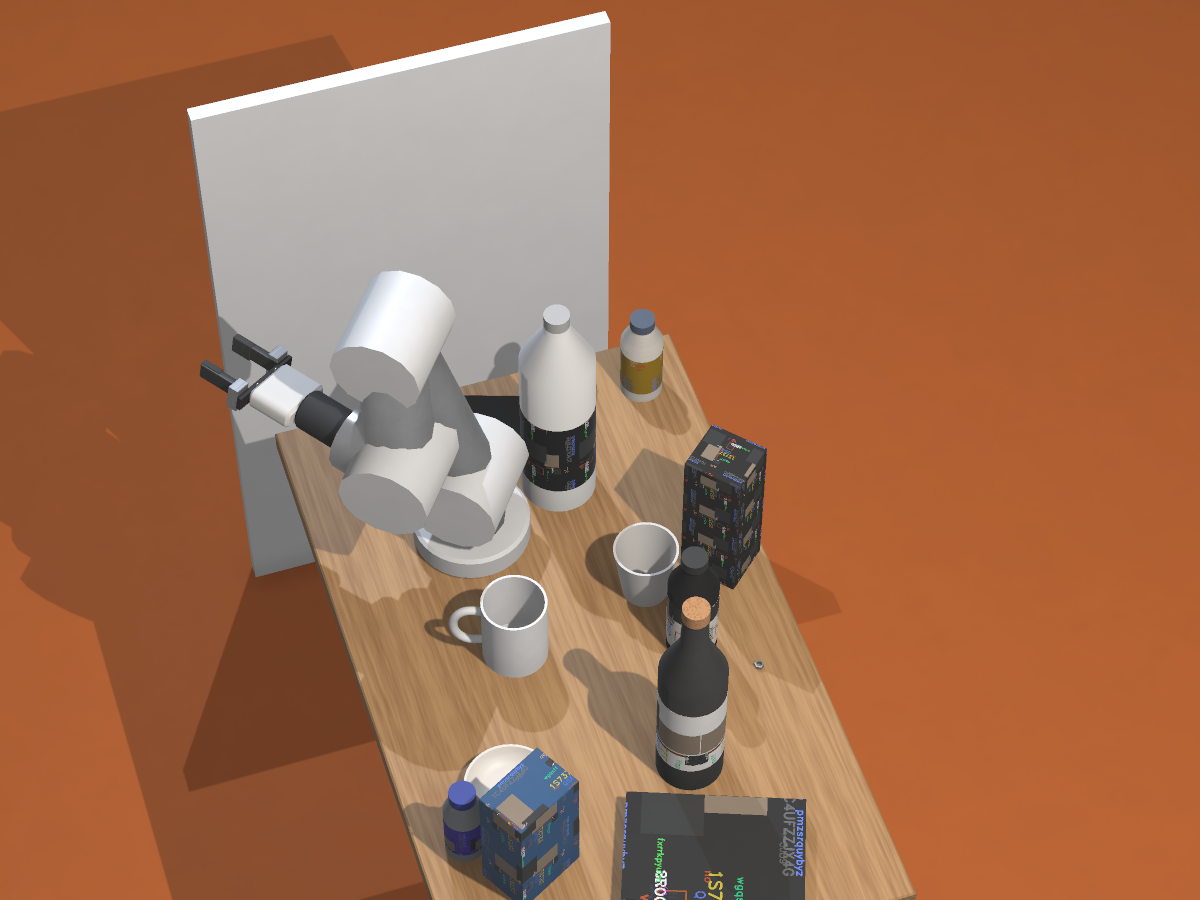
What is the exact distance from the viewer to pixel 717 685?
3465 mm

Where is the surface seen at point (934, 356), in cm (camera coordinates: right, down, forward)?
(49.6, -13.9, 482.7)

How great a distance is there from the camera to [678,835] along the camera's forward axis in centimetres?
354.3

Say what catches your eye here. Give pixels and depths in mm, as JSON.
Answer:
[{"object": "box", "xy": [530, 827], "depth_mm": 3402}, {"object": "mug", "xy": [509, 625], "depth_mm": 3738}]

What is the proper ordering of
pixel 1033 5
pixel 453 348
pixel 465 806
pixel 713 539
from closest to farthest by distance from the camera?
pixel 465 806
pixel 713 539
pixel 453 348
pixel 1033 5

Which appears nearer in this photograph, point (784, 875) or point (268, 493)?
point (784, 875)

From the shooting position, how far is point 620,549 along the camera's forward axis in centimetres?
373.6

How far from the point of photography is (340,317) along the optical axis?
13.788 ft

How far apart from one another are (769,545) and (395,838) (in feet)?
2.300

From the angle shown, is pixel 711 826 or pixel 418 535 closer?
pixel 711 826

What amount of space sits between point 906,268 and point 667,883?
5.420 feet

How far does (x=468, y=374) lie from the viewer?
14.371 feet

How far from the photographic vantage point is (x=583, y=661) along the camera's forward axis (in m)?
3.713

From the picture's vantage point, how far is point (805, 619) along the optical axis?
14.903 ft

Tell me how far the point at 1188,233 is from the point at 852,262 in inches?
20.45

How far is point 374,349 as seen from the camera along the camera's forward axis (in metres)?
3.509

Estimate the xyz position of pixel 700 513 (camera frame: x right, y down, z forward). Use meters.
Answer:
(0.114, 0.072, 3.693)

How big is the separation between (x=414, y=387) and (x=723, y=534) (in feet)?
1.353
